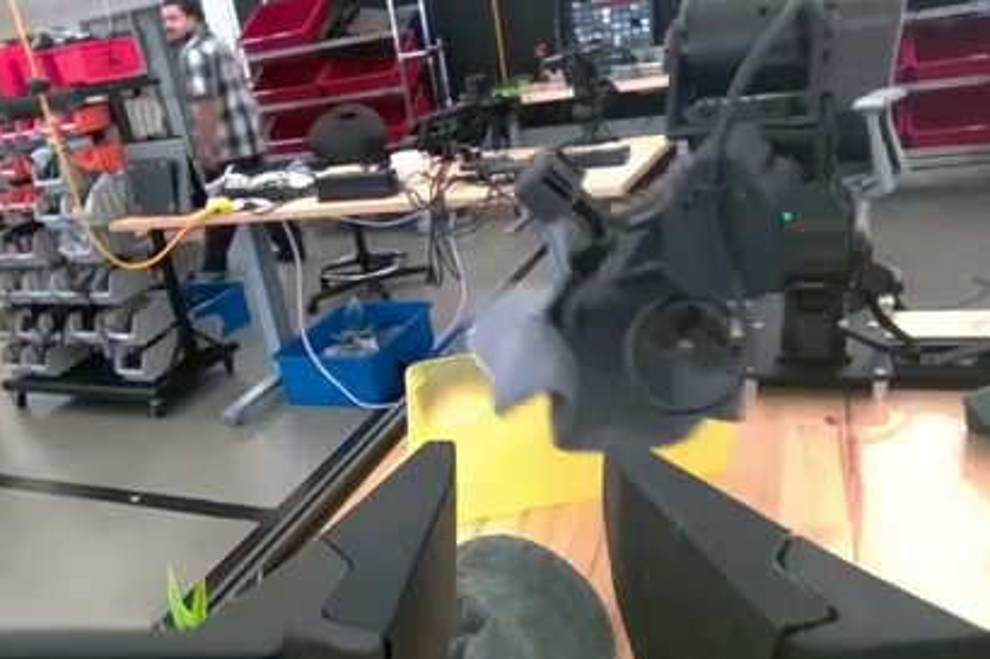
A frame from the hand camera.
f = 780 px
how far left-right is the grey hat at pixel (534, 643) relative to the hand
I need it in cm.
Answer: To be in line with the grey hat at pixel (534, 643), the fingertips should slide 3.0 centimeters right.
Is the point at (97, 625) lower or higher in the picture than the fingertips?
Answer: In the picture, the point at (97, 625) appears lower than the fingertips.
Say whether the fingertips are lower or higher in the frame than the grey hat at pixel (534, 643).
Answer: In the frame, the fingertips appear higher than the grey hat at pixel (534, 643).
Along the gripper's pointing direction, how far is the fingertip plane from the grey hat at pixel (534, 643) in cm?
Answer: The remaining forward travel before the fingers are even with the grey hat at pixel (534, 643) is 26.5 centimeters.
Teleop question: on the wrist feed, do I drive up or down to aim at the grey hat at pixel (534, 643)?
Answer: Judging by the wrist camera, the tool tip reaches alignment with the grey hat at pixel (534, 643) by moving down.
